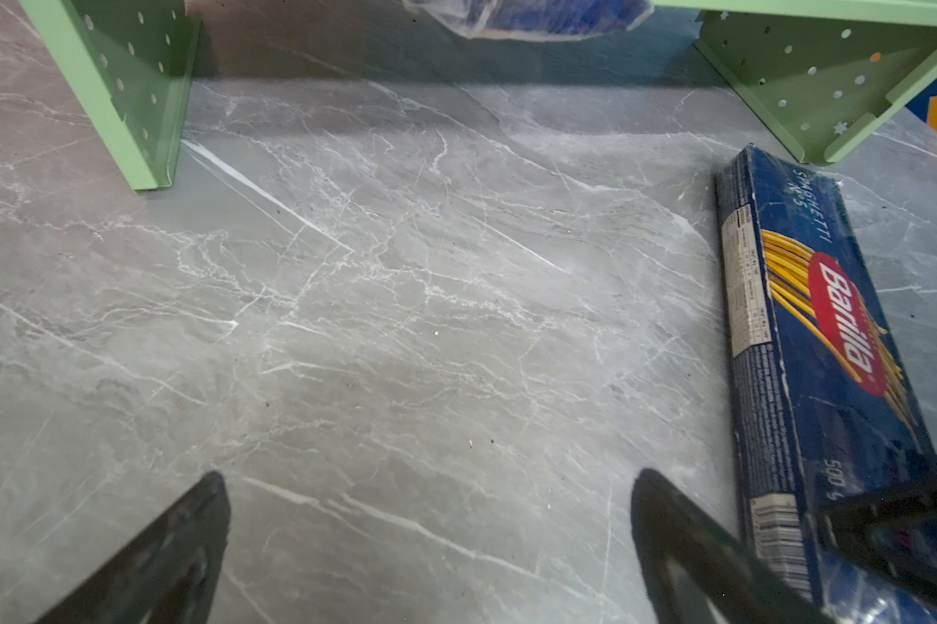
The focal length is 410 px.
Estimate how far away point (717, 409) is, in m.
0.220
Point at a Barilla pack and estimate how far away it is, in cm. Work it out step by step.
Position in the image: (830, 434)
Endpoints: (732, 415), (907, 380)
Apparent size = sqrt((907 - 732)^2 + (415 - 380)^2) = 178 px
Physical size ≈ 8.5 cm
Depth = focal length * physical size / apparent size = 410 * 8.5 / 178 = 19.6 cm
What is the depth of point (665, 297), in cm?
25.4
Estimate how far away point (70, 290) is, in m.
0.199
